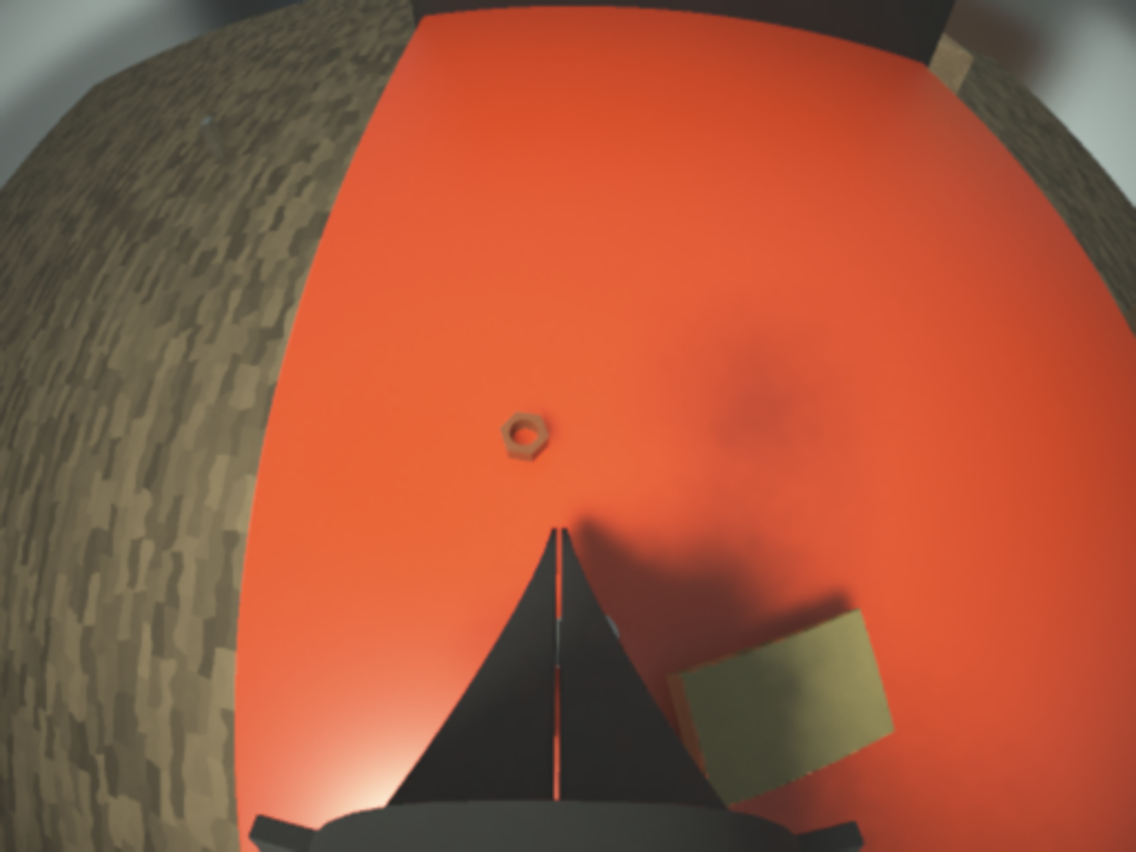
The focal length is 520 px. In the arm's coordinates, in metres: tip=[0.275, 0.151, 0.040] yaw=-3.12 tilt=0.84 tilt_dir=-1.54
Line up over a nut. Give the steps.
Nut: pixel (518, 427)
Where the gripper would land if it went straight down: (559, 550)
Error right in the picture ≈ -0.016 m
Error up in the picture ≈ 0.046 m
Picture right, in the arm's axes = (cos(yaw), sin(yaw)) = (cos(-3.12), sin(-3.12)) = (-1.000, -0.022)
Picture up, in the arm's axes = (-sin(yaw), cos(yaw)) = (0.022, -1.000)
Move = error right · picture right + error up · picture up = -0.016 · (-1.000, -0.022) + 0.046 · (0.022, -1.000) = (0.017, -0.046) m
New position = tip + move = (0.275, 0.151) + (0.017, -0.046) = (0.292, 0.105) m
Length of the move = √(0.017² + (-0.046)²) = 0.049 m
Already lined up (within 0.02 m)? 0.049 ≥ 0.02, so no
